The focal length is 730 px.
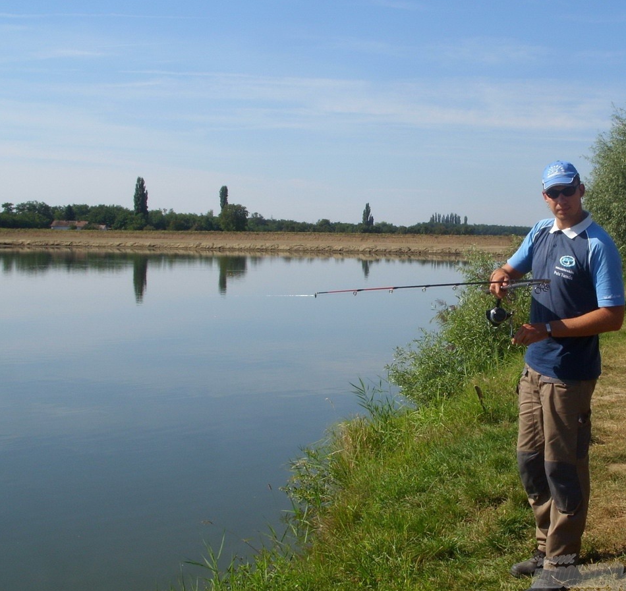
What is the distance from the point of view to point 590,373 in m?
3.75

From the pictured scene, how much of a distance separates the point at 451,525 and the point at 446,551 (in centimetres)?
38

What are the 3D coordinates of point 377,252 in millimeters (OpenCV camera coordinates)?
(6279, -4190, 70848)

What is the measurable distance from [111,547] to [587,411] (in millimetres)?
4860

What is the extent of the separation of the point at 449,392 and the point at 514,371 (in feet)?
3.88

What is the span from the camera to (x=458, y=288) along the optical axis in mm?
15016

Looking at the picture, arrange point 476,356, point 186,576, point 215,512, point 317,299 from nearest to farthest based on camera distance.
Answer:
point 186,576 < point 215,512 < point 476,356 < point 317,299

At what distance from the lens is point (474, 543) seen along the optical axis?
14.7ft

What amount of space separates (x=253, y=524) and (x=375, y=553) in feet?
9.24

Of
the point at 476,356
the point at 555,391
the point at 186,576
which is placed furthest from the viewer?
the point at 476,356

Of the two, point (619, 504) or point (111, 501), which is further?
point (111, 501)

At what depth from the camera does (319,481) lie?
8.04 m

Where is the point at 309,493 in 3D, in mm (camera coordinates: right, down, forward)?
(-38, 2104, 7759)

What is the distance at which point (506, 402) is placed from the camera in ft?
25.3

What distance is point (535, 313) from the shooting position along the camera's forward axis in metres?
4.03

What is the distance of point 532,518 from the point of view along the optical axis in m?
4.69

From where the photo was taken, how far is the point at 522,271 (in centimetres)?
438

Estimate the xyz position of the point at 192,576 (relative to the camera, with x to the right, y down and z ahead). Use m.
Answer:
(-1.04, 2.42, 6.31)

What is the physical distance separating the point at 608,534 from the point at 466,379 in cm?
605

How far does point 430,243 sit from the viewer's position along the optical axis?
71816mm

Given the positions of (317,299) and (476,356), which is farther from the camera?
(317,299)

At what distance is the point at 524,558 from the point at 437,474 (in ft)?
5.66
